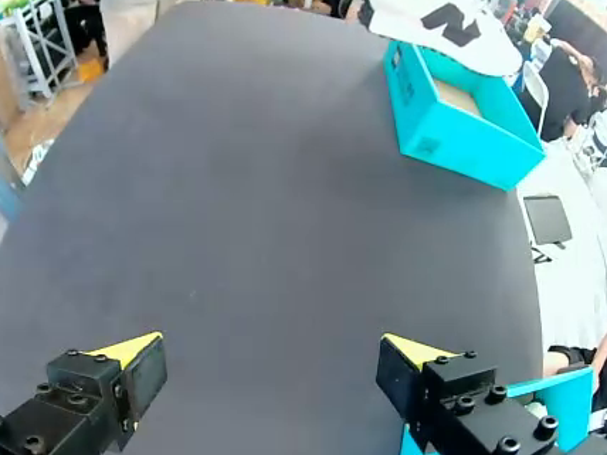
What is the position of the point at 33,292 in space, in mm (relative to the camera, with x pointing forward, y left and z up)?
(279, 370, -91)

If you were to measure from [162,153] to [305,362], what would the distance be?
370mm

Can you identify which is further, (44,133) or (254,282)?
(44,133)

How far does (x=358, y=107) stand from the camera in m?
0.570

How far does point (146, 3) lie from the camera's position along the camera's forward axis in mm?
696

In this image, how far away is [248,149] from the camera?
0.460 m

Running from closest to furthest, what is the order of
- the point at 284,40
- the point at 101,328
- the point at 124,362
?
the point at 124,362, the point at 101,328, the point at 284,40

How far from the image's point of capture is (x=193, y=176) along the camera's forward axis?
0.416 m

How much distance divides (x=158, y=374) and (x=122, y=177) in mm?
391

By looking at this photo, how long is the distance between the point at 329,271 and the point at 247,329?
0.432 ft

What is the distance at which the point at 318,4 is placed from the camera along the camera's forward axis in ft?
7.046

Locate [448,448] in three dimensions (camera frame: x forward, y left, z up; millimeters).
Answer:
(54, -39, -55)

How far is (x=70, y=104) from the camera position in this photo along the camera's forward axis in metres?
1.364

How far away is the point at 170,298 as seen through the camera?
0.331 m

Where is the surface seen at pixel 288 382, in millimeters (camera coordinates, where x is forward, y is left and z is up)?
(317, 14, -181)

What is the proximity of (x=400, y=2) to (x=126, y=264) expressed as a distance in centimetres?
50.7

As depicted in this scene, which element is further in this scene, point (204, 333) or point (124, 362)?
point (204, 333)

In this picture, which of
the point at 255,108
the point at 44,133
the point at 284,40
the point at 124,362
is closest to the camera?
the point at 124,362

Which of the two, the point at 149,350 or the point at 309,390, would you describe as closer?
the point at 149,350

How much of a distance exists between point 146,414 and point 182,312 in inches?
5.41

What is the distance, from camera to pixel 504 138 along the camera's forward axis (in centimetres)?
44.0

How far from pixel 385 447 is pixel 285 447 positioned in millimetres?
130

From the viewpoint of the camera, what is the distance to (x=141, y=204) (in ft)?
1.240
